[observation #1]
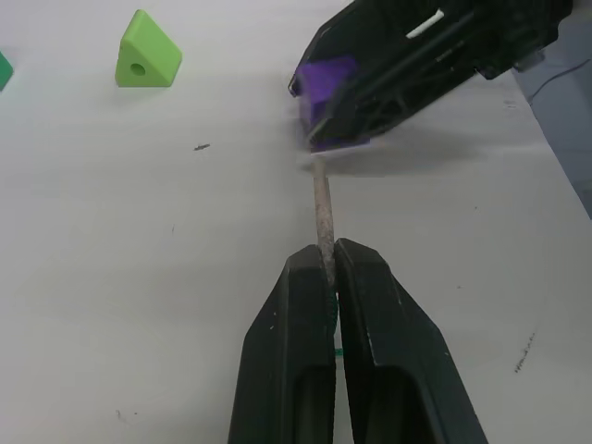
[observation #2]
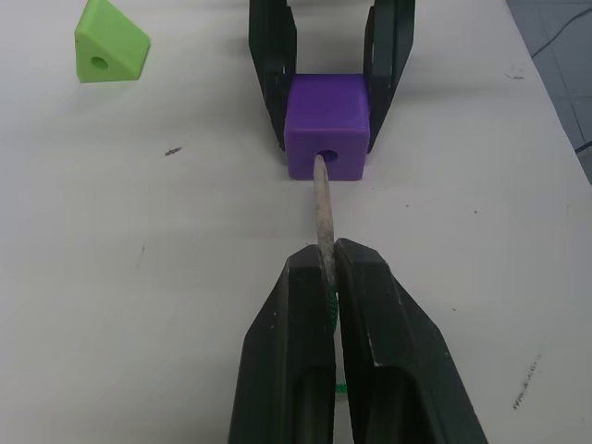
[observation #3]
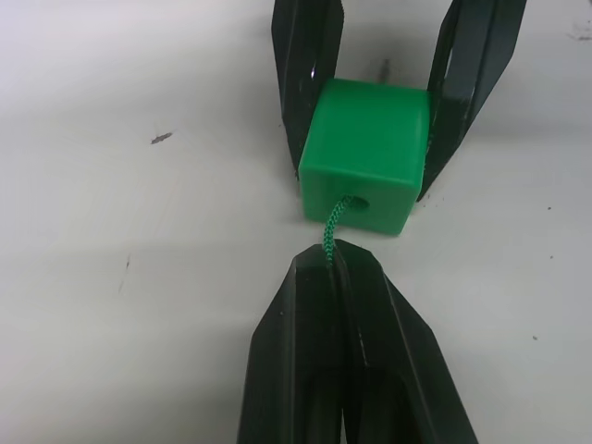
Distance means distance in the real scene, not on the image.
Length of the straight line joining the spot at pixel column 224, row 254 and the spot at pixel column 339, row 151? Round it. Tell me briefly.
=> Roughly 4 centimetres.
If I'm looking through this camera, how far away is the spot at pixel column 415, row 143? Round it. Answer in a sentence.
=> The depth is 9 centimetres.
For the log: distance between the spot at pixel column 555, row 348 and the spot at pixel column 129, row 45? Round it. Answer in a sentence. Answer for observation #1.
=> It comes to 22 centimetres.
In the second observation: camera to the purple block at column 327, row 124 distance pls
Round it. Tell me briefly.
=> Depth: 12 centimetres.
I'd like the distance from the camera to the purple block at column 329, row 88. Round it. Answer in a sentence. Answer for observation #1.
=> That's 15 centimetres.
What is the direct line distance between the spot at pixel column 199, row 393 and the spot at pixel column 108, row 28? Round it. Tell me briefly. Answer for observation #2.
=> About 16 centimetres, straight-line.
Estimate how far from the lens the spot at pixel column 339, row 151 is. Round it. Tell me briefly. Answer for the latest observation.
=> 9 centimetres, roughly.
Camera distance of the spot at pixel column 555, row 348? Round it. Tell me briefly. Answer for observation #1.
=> Roughly 11 centimetres from the viewpoint.
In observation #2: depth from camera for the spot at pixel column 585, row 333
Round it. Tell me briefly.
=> 11 centimetres or so.
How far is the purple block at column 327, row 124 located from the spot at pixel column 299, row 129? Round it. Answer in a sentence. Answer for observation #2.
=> It's about 1 centimetre.
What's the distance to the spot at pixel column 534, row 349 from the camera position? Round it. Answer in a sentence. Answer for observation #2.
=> Its depth is about 11 centimetres.
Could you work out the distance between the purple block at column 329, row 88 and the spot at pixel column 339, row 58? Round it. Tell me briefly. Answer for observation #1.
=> 2 centimetres or so.
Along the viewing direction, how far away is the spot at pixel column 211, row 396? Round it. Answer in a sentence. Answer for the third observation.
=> The spot at pixel column 211, row 396 sits about 8 centimetres away.
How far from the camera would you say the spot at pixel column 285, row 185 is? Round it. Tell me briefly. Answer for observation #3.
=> About 11 centimetres.
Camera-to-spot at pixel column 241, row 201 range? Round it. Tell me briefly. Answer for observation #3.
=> 11 centimetres, roughly.
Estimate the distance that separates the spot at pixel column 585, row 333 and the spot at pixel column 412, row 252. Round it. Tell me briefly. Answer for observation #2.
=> ~5 centimetres
